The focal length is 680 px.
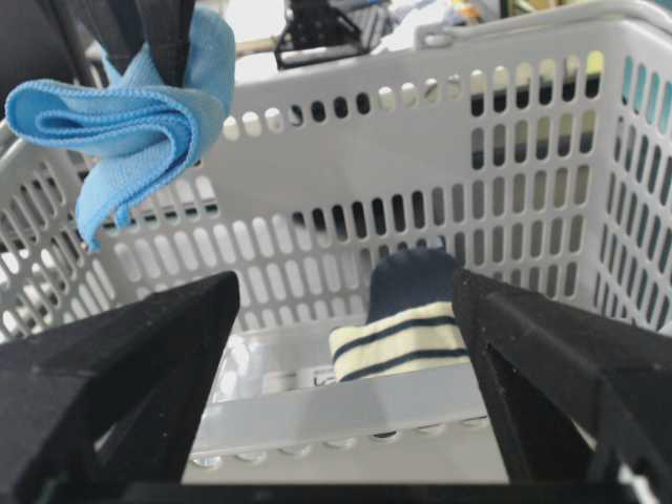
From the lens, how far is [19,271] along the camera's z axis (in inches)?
15.23

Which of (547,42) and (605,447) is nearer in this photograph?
(605,447)

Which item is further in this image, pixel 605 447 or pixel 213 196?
pixel 213 196

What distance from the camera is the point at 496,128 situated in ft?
1.501

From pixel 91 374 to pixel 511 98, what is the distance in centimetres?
39.8

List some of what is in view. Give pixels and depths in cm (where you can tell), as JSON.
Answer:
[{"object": "cloth", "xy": [126, 126]}, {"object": "shopping basket", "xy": [525, 158], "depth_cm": 46.5}]

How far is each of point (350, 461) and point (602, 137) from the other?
29.3 centimetres

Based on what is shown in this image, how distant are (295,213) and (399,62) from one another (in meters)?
0.131

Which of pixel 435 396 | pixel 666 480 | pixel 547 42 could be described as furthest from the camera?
pixel 547 42

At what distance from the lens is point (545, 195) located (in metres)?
0.478

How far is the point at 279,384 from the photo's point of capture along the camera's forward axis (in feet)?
1.572

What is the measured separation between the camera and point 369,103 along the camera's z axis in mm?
443

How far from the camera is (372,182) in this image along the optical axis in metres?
0.469

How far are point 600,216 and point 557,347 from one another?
39.3cm

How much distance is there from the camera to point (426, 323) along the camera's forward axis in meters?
0.359

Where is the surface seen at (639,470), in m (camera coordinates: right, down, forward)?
(0.035, 0.024, 0.077)

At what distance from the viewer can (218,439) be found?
0.224m

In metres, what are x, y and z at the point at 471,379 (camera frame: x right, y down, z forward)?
(0.046, 0.039, 0.224)
